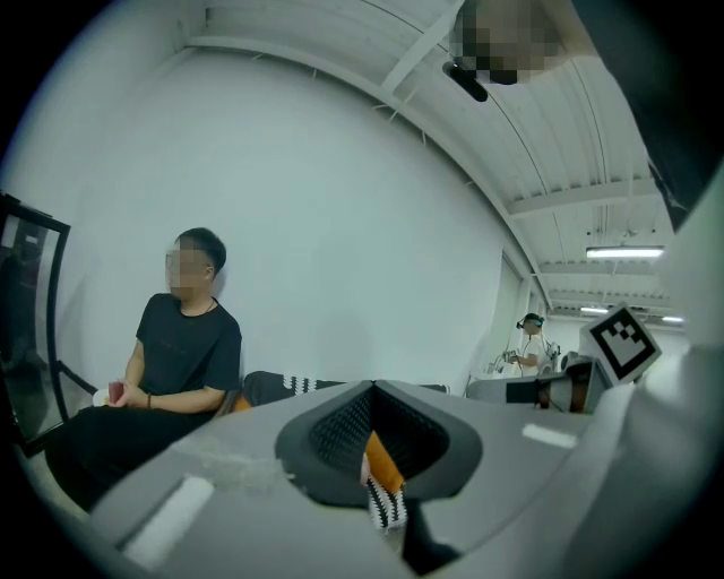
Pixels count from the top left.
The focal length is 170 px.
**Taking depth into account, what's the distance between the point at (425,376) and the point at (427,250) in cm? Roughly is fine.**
97 centimetres.

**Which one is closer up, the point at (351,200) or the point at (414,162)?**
The point at (351,200).

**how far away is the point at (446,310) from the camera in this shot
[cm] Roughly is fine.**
132 centimetres.

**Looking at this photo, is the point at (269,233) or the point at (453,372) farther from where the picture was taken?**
The point at (453,372).

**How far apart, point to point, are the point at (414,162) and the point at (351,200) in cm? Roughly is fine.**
74 centimetres.

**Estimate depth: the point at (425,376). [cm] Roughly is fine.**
124 centimetres.

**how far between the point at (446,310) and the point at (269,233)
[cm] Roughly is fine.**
132 centimetres.

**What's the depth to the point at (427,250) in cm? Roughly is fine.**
121 centimetres.

